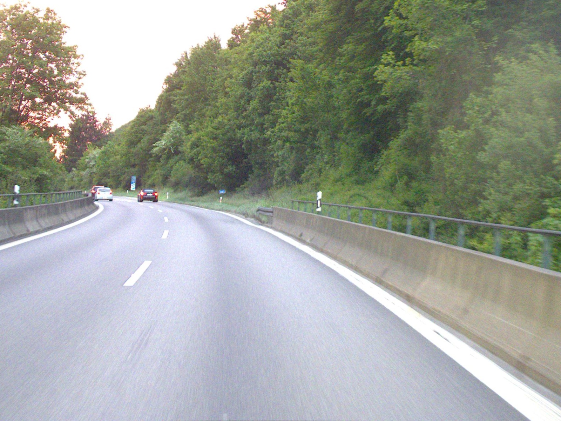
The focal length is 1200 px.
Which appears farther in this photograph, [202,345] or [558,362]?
[202,345]

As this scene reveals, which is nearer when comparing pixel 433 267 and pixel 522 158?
pixel 433 267

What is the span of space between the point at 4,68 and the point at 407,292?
195ft

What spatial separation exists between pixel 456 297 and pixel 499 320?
2.37m

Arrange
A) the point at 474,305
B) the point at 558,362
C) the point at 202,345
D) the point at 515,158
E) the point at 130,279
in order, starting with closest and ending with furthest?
1. the point at 558,362
2. the point at 202,345
3. the point at 474,305
4. the point at 130,279
5. the point at 515,158

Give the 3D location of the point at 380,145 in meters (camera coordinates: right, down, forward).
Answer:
(5.79, -3.69, 69.23)

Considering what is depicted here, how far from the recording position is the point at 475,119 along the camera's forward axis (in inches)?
1840

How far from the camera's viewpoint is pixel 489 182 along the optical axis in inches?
1659

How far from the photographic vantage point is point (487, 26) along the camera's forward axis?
46.9 meters

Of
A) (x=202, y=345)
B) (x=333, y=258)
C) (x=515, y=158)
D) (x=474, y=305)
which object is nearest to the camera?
(x=202, y=345)

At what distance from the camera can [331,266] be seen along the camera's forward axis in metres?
23.2

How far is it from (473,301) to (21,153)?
6788 centimetres

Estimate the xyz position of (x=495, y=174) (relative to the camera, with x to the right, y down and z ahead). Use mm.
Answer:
(8095, -1330, 45344)

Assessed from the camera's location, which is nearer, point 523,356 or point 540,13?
point 523,356

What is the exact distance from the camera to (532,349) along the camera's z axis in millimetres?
10446

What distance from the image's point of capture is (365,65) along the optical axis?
64870 millimetres

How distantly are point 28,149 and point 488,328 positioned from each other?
227 ft

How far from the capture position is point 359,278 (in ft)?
65.2

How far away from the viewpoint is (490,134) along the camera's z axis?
42003mm

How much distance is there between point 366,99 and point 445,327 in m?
53.1

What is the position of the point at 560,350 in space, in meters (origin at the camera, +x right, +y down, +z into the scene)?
(2.27, 1.13, 9.78)

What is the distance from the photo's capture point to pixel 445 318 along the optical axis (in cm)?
1441

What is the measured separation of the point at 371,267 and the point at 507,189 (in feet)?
52.1
